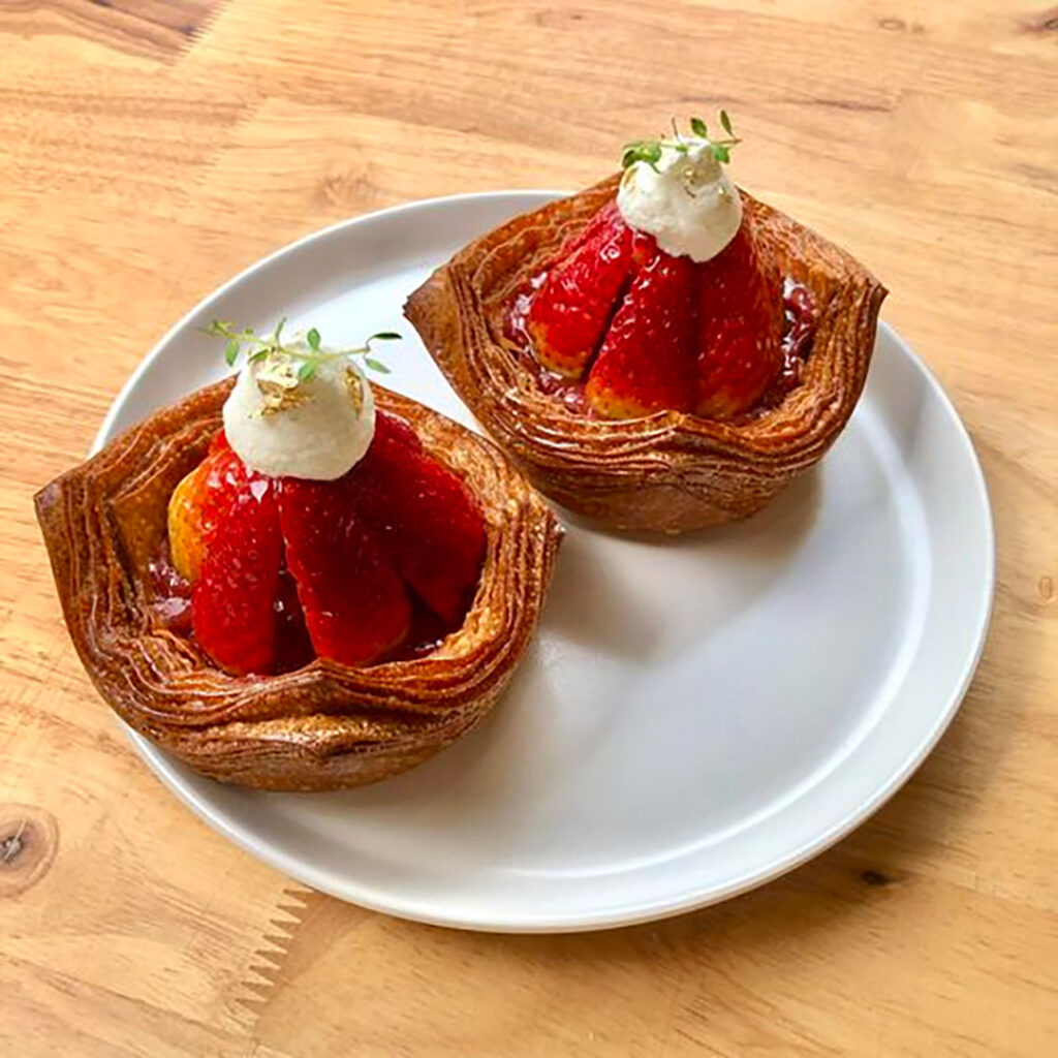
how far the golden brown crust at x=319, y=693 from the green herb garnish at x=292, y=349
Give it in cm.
About 6.4 cm, straight-line.
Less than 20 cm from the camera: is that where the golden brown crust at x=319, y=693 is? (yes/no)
no
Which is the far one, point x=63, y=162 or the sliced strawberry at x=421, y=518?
That would be point x=63, y=162.
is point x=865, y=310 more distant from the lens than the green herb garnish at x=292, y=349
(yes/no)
yes
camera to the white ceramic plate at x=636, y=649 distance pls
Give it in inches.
17.7 in from the camera.
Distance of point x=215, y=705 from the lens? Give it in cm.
Looks like 40.7 cm.
